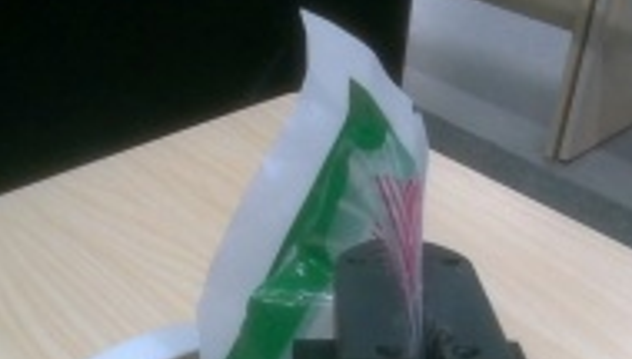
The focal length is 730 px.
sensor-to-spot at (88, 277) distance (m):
0.45
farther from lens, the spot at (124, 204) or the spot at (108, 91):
spot at (108, 91)
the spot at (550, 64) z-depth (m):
2.53
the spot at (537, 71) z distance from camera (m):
2.48
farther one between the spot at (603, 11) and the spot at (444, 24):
spot at (444, 24)
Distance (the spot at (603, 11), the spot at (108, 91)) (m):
1.20
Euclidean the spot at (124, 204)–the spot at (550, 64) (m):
2.26
